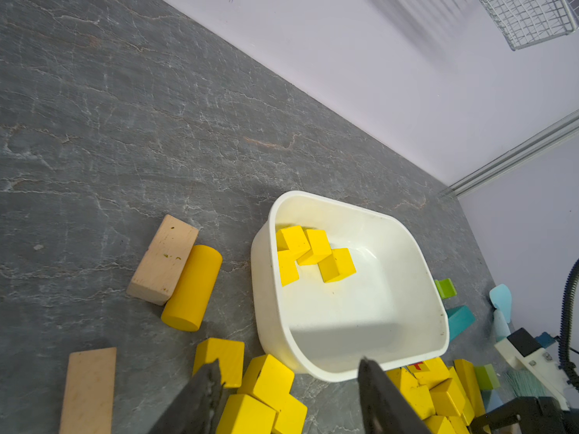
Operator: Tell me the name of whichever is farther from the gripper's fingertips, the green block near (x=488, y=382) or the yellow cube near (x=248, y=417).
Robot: The green block.
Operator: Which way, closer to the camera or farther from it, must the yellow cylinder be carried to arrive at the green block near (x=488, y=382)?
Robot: Farther.
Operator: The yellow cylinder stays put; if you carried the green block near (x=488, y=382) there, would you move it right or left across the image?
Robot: Left.
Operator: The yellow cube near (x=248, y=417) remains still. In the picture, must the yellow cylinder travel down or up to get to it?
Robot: Down.
